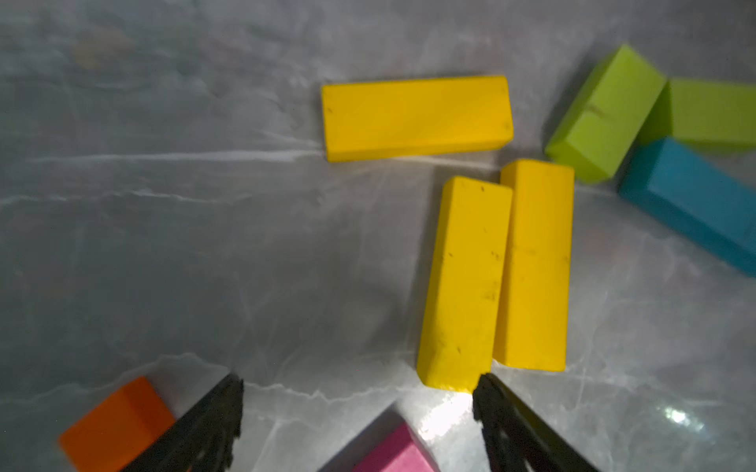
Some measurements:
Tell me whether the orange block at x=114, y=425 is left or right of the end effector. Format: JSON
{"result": "left"}
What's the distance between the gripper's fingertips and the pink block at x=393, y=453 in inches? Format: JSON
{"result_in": 1.7}
